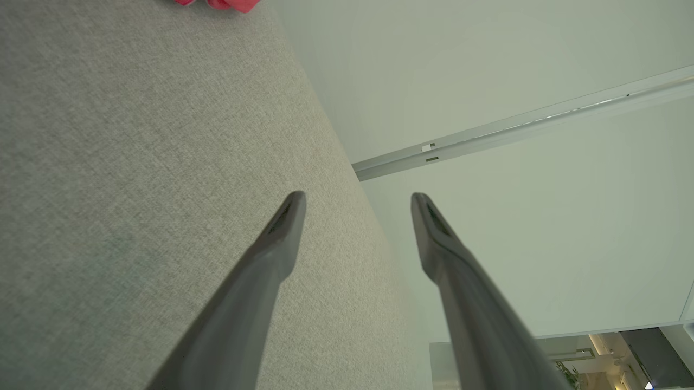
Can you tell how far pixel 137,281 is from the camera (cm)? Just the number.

12.5

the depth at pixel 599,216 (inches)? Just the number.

29.8

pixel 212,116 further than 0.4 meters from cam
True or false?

False.

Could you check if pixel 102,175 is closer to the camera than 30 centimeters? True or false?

True.

